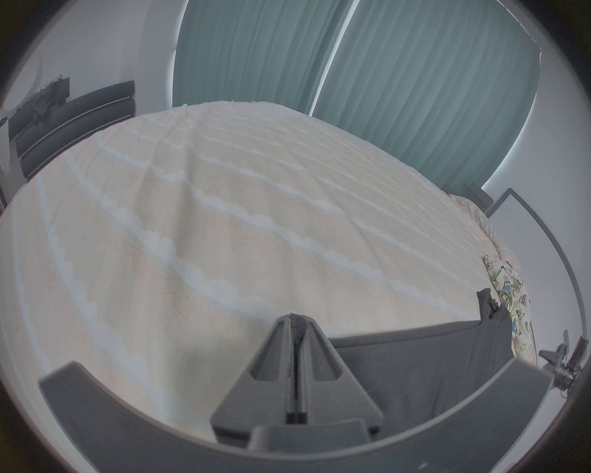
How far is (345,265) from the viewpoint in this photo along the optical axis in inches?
6.07

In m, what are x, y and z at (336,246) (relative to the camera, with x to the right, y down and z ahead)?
(0.044, 0.011, 0.167)

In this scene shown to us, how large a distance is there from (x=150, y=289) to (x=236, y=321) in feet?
0.212

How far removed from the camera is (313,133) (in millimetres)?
502

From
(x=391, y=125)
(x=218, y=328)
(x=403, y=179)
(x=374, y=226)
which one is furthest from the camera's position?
(x=391, y=125)

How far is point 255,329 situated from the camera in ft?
0.310

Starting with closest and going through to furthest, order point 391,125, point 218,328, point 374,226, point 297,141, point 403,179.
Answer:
point 218,328
point 374,226
point 297,141
point 403,179
point 391,125

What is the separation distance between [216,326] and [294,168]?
246 mm

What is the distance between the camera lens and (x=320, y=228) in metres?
0.177

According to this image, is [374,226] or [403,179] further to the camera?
[403,179]

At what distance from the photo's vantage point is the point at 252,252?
132 millimetres

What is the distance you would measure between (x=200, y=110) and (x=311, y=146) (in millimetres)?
376

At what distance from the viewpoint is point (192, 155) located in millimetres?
197

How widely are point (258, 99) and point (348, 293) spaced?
1648 mm

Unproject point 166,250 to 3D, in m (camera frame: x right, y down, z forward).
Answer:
(-0.100, 0.011, 0.104)

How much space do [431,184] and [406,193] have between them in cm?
67.3

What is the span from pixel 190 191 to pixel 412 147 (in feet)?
5.283

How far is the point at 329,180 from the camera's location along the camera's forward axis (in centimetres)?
26.9

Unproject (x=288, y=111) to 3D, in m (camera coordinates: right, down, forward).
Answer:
(-0.037, -0.700, 0.748)

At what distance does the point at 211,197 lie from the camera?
0.516 ft

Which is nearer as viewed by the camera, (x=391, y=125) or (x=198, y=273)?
(x=198, y=273)

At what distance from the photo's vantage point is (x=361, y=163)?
0.430 meters

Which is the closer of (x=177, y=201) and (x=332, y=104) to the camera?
(x=177, y=201)
